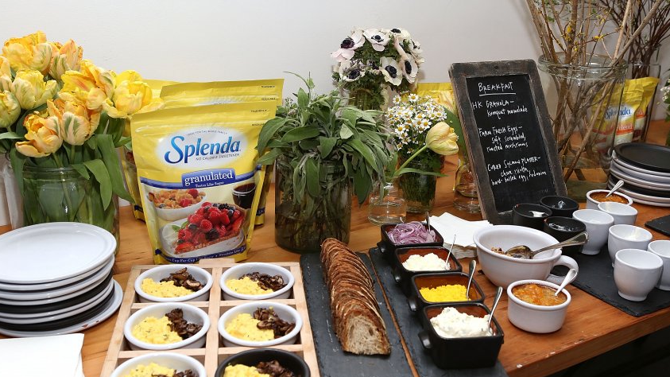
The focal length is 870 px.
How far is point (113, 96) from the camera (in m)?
1.317
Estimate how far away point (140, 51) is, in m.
1.515
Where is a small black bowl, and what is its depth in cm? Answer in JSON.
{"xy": [253, 361], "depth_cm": 114.5}
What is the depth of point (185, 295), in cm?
127.2
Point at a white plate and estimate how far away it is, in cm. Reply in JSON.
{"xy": [39, 287], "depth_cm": 115.8}
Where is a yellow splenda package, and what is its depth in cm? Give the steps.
Pixel: (199, 177)
Endpoints: (190, 262), (209, 106)
Size in pixels = sqrt((209 - 190)**2 + (262 - 106)**2) = 157 px
Actual size ~ 24.3 cm
Distance from the camera = focal length * actual size / size in pixels = 870 * 24.3 / 157 = 134.7 cm
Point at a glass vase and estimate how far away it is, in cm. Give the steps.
Pixel: (585, 118)
Endpoints: (583, 199), (590, 56)
Size in pixels = sqrt((590 - 583)**2 + (199 - 56)**2) = 143 px
Actual size ~ 28.4 cm
Distance from the camera = focal length * actual size / size in pixels = 870 * 28.4 / 143 = 172.8 cm
